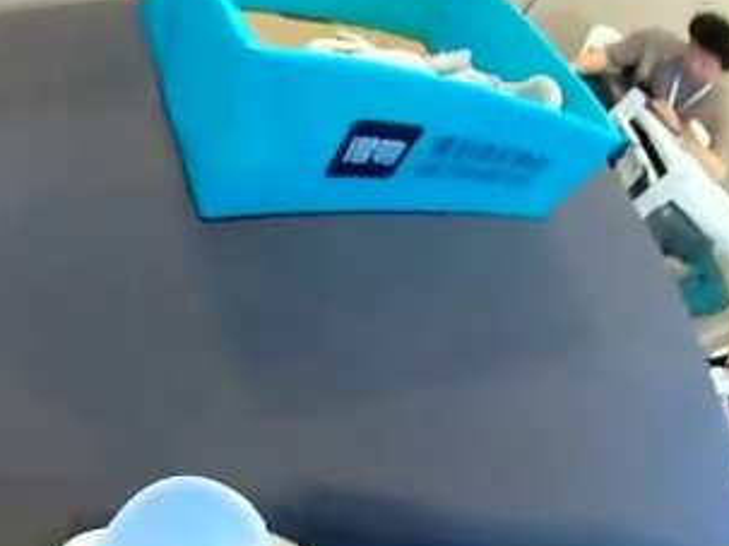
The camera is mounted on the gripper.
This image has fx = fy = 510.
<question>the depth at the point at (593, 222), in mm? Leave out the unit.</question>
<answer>608</answer>
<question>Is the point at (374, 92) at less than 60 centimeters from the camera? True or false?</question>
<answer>true</answer>
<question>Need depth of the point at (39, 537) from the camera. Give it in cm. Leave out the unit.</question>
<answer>18.6</answer>
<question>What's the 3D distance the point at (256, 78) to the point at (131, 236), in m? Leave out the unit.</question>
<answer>0.135</answer>
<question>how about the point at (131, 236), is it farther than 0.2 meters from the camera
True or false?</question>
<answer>true</answer>
